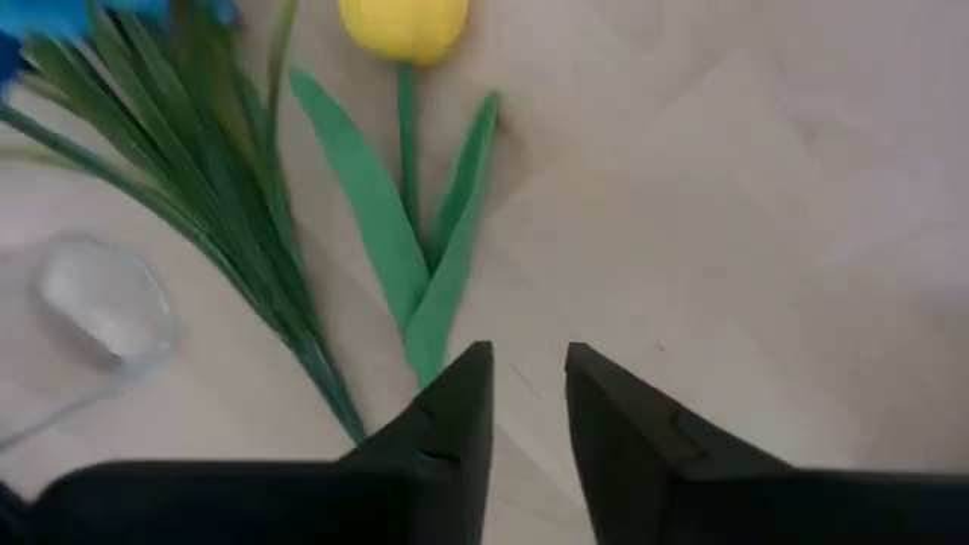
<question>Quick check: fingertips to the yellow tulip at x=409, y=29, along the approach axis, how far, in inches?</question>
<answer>1.7 in</answer>
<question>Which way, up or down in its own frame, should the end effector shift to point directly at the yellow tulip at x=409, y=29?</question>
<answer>up</answer>
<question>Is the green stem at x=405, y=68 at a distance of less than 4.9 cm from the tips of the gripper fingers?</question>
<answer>no</answer>
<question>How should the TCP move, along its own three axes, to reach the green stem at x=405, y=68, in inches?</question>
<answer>left by 1.4 in, up by 2.5 in, forward by 2.5 in</answer>
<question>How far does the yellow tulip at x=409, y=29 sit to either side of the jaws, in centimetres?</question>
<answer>left by 3.0 cm</answer>
